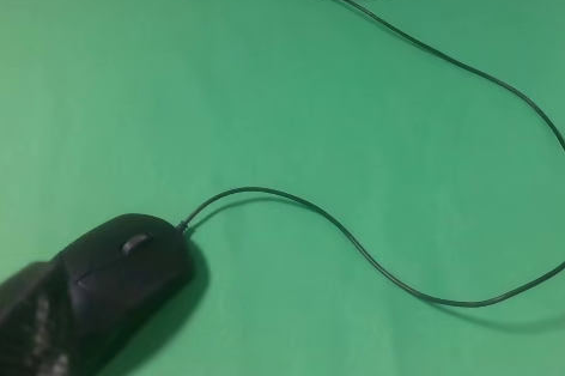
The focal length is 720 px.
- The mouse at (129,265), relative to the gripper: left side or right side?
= left
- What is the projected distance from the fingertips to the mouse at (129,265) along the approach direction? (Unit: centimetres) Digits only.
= 22.5
